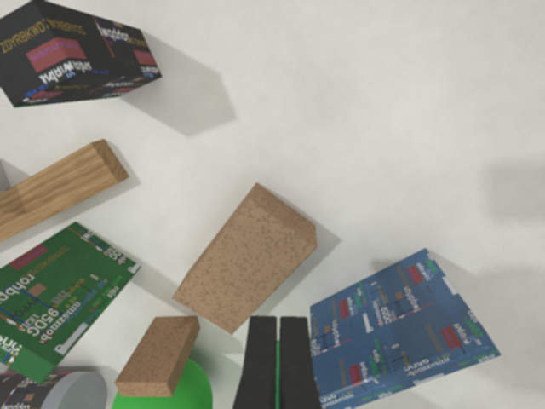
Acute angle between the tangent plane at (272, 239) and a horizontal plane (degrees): 0
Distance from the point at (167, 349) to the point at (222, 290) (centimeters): 6.7
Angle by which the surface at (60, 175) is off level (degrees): 0
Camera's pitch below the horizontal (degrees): 66
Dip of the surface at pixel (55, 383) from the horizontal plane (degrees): 82
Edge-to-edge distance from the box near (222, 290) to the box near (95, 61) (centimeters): 8.0
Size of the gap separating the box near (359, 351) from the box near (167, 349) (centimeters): 9.0
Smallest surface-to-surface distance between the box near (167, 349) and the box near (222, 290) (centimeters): 3.1
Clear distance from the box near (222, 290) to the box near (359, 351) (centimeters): 4.0
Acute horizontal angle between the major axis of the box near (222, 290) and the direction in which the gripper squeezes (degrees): 54
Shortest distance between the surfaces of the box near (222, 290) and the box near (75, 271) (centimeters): 3.5
